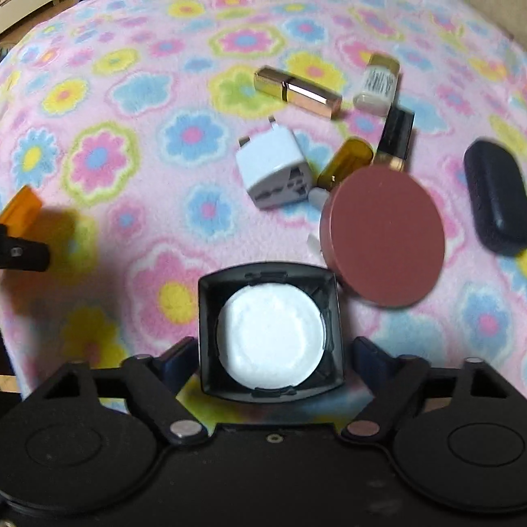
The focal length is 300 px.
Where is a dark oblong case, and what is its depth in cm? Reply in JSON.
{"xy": [498, 202], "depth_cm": 15.2}
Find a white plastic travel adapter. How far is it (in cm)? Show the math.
Position in the image: (273, 170)
Endpoints: (243, 184), (303, 155)
Size in pixels = sqrt((303 - 243)^2 + (184 - 155)^2) = 67 px
Physical size: about 3.4 cm
Depth = focal length * physical size / size in pixels = 300 * 3.4 / 67 = 15.2 cm
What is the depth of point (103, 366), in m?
0.15
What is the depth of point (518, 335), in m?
0.15
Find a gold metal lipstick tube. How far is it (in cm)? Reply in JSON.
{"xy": [296, 93], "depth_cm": 19.3}
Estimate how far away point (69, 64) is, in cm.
22.3
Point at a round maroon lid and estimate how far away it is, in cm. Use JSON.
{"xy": [384, 237], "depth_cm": 14.3}
